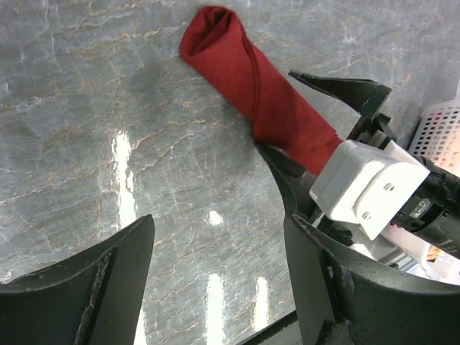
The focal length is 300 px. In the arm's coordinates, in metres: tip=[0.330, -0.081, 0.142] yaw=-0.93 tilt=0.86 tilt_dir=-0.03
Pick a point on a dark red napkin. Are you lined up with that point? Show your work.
Dark red napkin: pixel (216, 47)
Going straight down, the gripper lands at: (128, 175)
Error right in the picture ≈ 0.066 m
Error up in the picture ≈ 0.103 m
Picture right, in the arm's axes = (cos(yaw), sin(yaw)) = (cos(-0.93), sin(-0.93)) = (0.598, -0.802)
Picture up, in the arm's axes = (-sin(yaw), cos(yaw)) = (0.802, 0.598)
Move = error right · picture right + error up · picture up = 0.066 · (0.598, -0.802) + 0.103 · (0.802, 0.598) = (0.122, 0.009) m
Goal = tip + move = (0.330, -0.081) + (0.122, 0.009) = (0.452, -0.072) m
Distance to move = √(0.122² + 0.009²) = 0.122 m
Lined up (within 0.02 m)? 0.122 ≥ 0.02, so no
